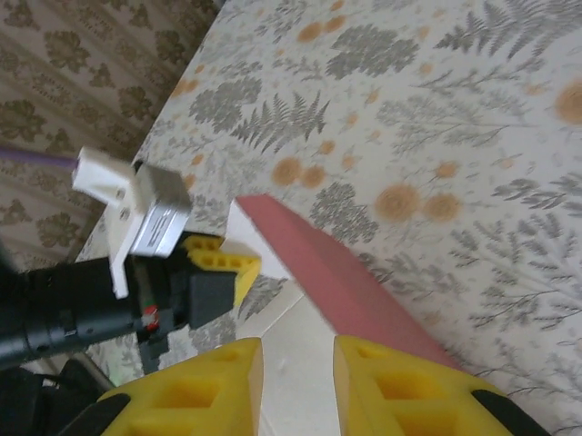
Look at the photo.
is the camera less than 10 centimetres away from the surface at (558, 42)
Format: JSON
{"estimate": false}
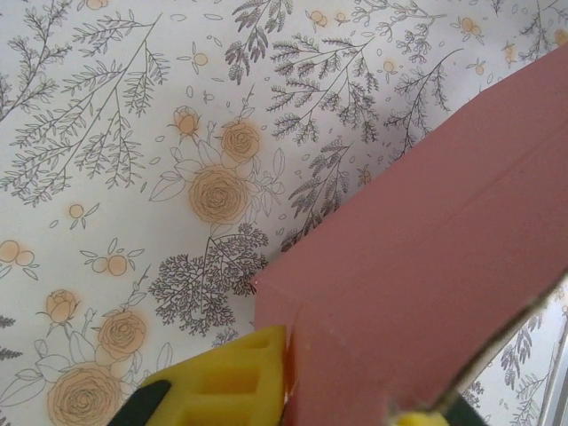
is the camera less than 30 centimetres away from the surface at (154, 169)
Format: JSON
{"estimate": true}
